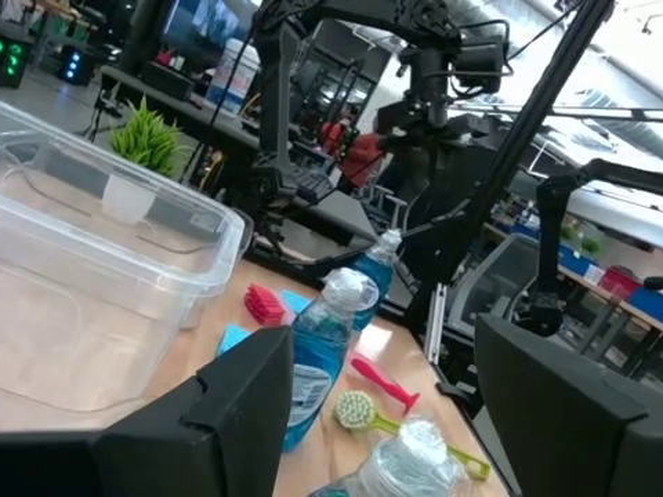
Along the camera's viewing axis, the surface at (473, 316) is 108.4 inches out.
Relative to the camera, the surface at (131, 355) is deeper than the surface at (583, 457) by 7.6 inches.
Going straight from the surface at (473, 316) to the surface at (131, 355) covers 106.7 inches.
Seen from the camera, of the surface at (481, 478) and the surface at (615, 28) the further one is the surface at (615, 28).
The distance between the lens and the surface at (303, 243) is 41.7 inches.
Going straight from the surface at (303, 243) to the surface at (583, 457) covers 39.4 inches.
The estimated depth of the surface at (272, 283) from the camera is 28.6 inches.
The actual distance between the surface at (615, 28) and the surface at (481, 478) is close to 195.3 inches.
